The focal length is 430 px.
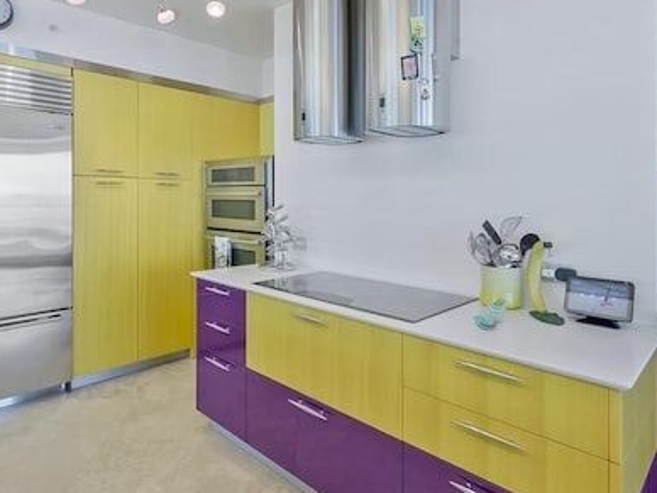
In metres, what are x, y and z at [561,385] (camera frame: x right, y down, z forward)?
(0.63, 0.37, 1.27)

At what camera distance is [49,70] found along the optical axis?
2.63 m

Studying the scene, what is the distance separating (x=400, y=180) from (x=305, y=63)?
79cm

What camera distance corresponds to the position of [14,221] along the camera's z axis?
2558mm

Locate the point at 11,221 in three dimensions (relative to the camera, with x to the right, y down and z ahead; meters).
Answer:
(-1.98, -0.16, 2.55)

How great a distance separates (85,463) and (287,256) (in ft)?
5.12

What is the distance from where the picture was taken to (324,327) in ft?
6.06

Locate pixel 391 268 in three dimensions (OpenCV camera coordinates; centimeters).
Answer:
(33, 10, 236)

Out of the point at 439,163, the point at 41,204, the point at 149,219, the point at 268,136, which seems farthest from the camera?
the point at 268,136

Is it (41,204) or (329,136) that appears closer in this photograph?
(329,136)

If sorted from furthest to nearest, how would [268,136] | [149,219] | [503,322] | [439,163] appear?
1. [268,136]
2. [149,219]
3. [439,163]
4. [503,322]

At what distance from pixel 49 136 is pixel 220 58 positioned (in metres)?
1.63

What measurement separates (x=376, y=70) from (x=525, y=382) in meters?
1.33

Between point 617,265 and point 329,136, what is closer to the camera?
point 617,265

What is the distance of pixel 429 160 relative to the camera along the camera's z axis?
2.16 metres

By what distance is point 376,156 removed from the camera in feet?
7.75

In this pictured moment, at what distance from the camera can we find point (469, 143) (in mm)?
2014

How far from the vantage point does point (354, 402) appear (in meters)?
1.77

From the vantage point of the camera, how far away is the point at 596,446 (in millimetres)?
1224

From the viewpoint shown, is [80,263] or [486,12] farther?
[80,263]

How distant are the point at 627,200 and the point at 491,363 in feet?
2.77

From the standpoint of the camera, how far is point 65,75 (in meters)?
2.70

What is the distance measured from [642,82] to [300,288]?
5.23 ft
